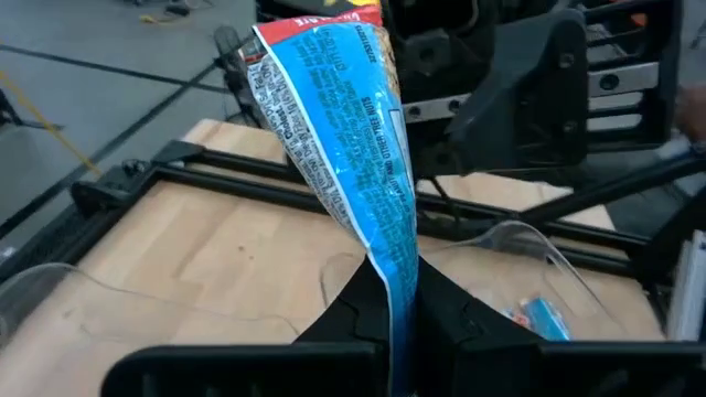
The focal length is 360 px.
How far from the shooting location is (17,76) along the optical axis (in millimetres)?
2354

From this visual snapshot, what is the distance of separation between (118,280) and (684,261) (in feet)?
2.248

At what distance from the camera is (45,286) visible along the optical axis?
39.6 centimetres

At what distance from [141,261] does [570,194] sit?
1.781 feet

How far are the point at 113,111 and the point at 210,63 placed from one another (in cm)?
85.3

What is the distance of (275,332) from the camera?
1.289ft

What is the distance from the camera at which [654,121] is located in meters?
0.143

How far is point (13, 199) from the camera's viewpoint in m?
1.606

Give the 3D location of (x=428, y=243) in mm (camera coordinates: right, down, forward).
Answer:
(103, 58, 507)

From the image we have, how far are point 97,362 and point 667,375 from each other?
454 mm

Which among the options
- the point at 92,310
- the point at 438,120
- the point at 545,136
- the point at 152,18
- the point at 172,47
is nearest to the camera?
the point at 545,136

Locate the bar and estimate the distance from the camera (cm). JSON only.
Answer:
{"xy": [391, 279], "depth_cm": 8.1}

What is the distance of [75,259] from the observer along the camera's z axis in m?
0.426

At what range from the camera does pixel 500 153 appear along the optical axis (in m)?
0.137

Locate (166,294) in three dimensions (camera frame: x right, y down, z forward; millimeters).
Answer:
(-221, 108, 413)

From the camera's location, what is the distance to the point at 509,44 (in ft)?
0.474

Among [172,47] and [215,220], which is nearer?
[215,220]
